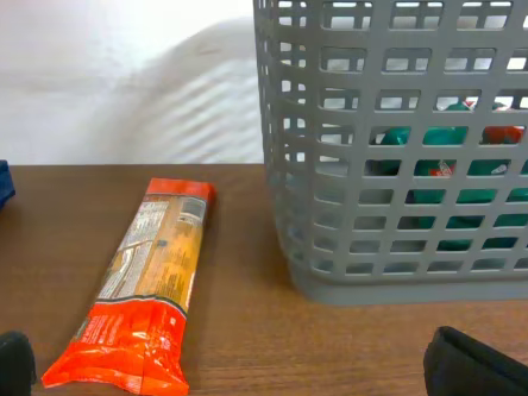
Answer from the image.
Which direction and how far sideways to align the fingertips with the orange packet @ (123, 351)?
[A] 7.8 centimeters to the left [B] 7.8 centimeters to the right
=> A
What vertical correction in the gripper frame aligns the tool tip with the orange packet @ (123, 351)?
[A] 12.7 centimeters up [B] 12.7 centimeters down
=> B
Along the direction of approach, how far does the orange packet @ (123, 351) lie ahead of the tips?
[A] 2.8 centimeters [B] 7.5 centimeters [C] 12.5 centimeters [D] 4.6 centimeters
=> C
